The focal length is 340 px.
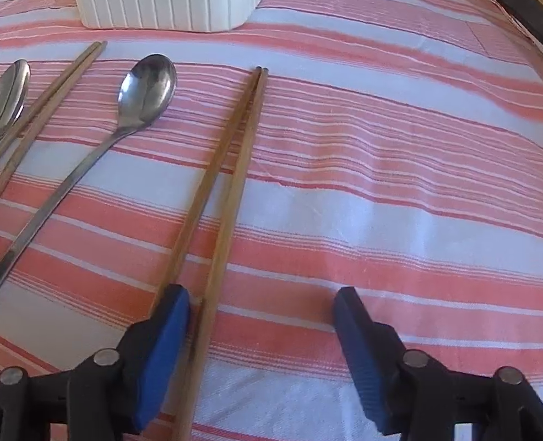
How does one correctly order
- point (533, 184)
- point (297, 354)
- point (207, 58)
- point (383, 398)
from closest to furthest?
point (383, 398)
point (297, 354)
point (533, 184)
point (207, 58)

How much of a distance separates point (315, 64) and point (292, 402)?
0.19 m

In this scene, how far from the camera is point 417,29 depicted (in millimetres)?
248

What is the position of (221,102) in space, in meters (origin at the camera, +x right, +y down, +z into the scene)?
(-0.028, -0.066, 0.179)

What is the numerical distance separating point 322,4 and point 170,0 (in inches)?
5.41

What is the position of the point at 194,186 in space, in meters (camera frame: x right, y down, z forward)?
(-0.034, -0.015, 0.149)

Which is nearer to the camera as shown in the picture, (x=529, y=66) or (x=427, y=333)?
(x=427, y=333)

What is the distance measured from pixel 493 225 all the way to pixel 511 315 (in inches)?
1.89

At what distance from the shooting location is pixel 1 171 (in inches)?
5.57

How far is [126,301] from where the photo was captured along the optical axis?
11.8cm

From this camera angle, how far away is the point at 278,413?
10.2 cm

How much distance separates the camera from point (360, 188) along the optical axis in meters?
0.15

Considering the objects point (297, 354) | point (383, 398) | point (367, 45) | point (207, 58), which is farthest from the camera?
point (367, 45)

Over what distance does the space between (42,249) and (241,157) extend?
0.10 meters

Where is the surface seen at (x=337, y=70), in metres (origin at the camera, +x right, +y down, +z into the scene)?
(0.044, -0.098, 0.203)

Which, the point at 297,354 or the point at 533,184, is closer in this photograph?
the point at 297,354

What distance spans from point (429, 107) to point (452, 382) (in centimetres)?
17.6

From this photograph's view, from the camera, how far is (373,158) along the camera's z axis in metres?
0.16

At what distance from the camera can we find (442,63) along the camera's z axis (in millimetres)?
221

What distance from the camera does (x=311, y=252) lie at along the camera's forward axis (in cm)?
13.6

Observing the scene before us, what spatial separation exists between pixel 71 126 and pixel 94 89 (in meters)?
0.04

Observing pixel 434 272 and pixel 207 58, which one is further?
pixel 207 58

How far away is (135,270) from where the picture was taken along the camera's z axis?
0.412 ft
